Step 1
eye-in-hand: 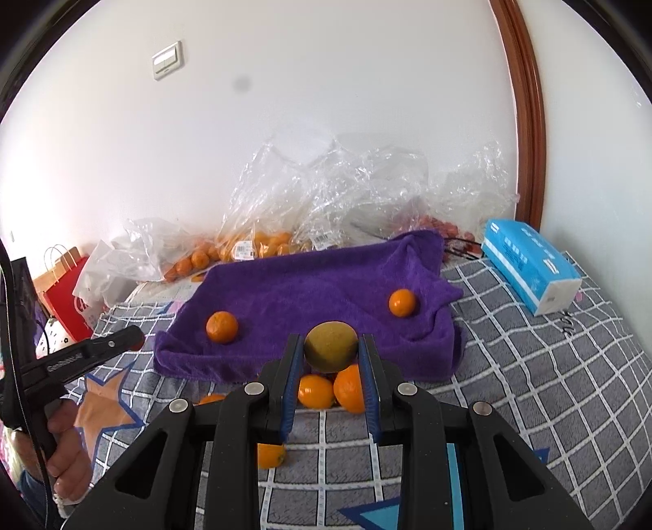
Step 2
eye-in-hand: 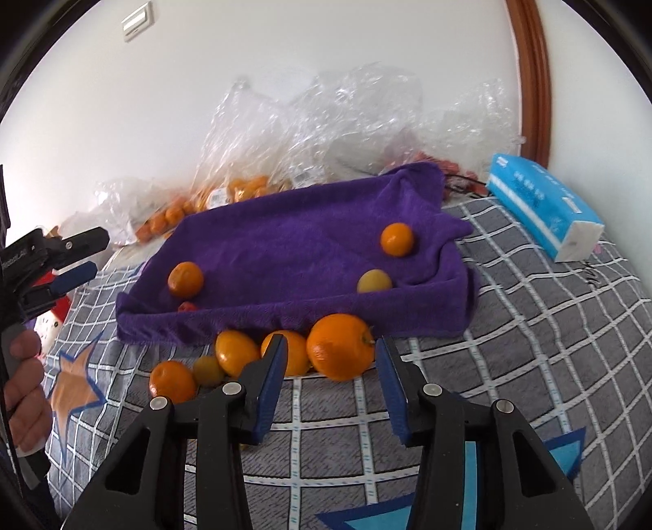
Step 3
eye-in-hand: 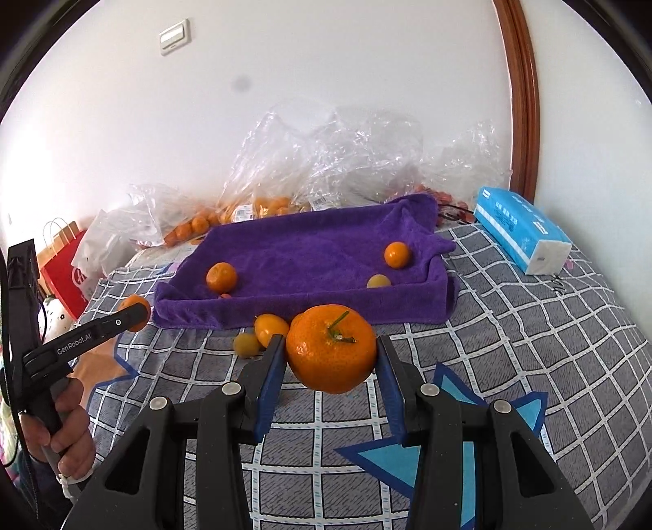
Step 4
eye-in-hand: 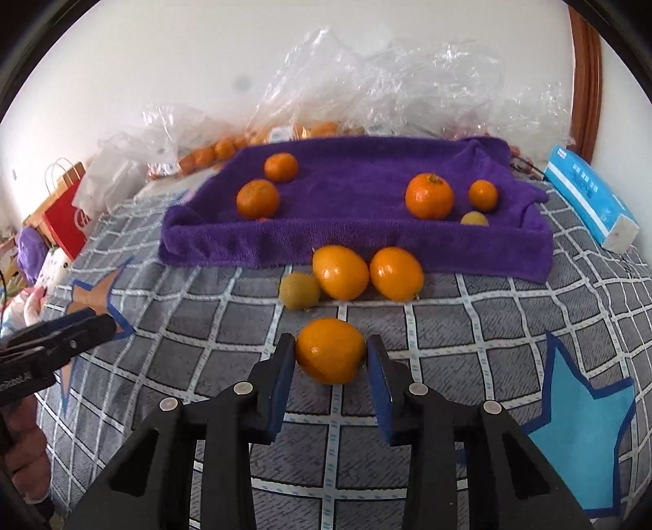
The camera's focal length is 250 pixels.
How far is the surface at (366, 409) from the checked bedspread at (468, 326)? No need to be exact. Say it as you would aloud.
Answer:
eight centimetres
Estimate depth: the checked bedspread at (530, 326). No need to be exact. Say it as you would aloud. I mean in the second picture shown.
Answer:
fourteen centimetres
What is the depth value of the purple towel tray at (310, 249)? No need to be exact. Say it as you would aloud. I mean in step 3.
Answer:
thirty-six centimetres
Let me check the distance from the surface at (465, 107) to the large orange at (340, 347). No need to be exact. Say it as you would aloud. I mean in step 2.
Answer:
forty-five centimetres
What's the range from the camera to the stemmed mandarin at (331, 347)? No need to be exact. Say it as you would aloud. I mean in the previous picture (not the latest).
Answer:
ten centimetres
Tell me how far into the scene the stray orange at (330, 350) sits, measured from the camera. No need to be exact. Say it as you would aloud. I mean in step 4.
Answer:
ten centimetres
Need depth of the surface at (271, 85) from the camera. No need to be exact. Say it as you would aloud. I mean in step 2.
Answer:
thirty-five centimetres
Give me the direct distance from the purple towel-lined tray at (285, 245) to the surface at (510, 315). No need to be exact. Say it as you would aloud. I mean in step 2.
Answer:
twenty-four centimetres
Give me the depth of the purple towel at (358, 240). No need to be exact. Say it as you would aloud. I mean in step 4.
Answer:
sixteen centimetres
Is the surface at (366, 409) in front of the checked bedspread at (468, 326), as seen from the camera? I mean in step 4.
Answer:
yes
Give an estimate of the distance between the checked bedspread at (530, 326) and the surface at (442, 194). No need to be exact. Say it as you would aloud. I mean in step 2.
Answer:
twenty-one centimetres
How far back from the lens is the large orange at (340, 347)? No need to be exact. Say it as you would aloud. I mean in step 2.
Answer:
fourteen centimetres
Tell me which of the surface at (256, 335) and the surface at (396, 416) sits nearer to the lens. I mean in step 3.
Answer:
the surface at (396, 416)
